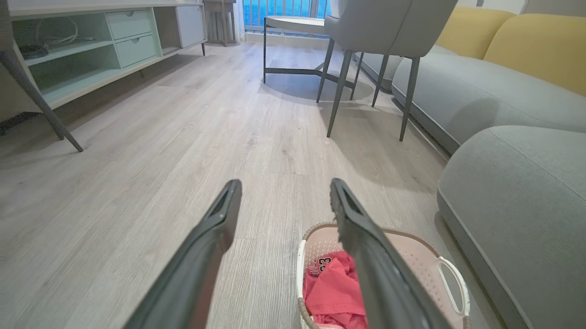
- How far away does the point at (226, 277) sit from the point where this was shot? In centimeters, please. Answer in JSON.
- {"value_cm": 53.9}
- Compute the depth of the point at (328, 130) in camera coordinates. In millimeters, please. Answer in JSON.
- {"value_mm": 1144}
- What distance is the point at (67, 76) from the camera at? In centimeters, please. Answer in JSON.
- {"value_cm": 114.0}
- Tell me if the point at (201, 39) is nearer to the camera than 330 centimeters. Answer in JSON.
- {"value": true}
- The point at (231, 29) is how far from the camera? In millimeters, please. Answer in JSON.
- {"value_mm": 3062}
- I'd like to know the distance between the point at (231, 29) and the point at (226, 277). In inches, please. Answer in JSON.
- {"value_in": 130.7}
